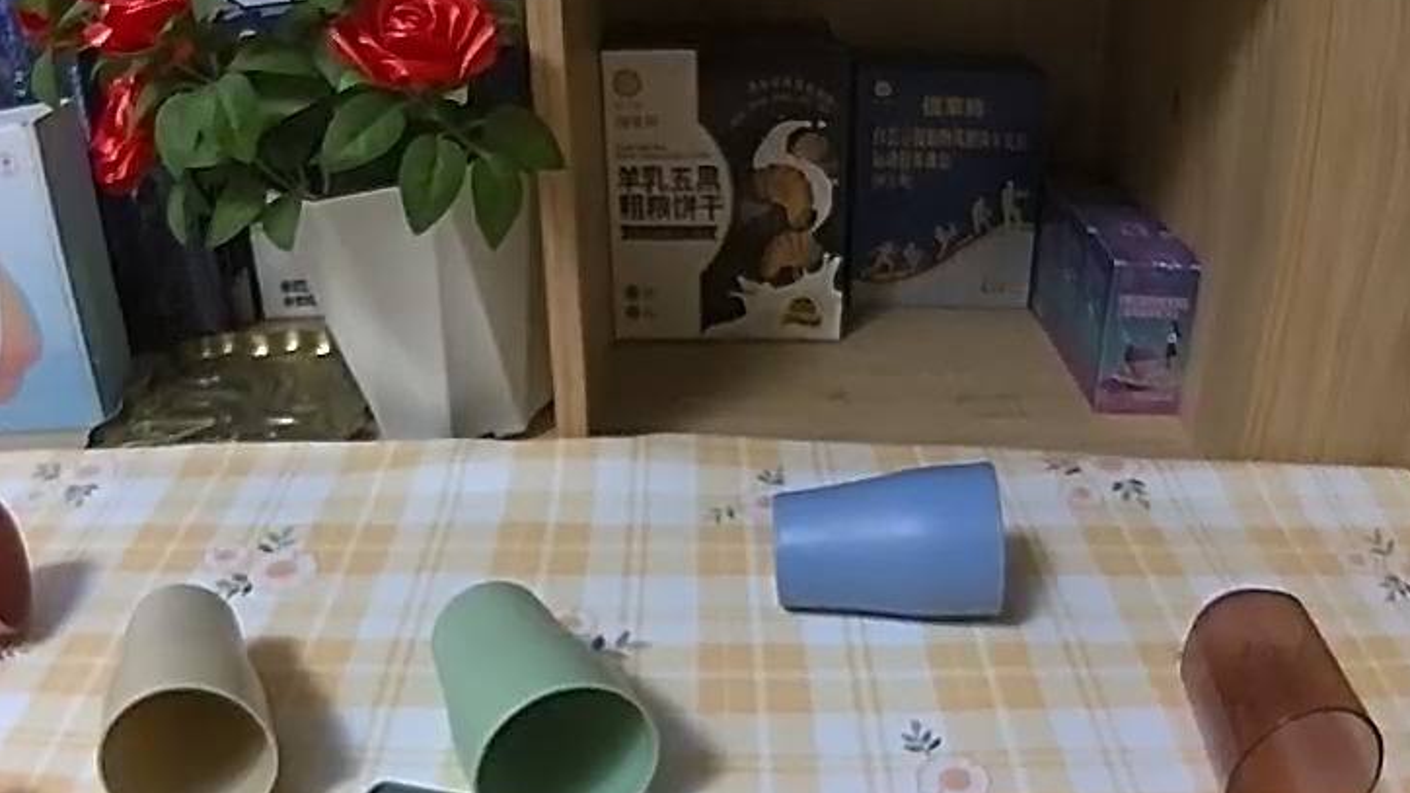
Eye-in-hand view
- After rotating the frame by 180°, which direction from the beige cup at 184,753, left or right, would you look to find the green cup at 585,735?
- left
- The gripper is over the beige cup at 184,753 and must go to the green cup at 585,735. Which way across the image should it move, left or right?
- right
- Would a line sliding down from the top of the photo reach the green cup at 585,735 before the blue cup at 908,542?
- no
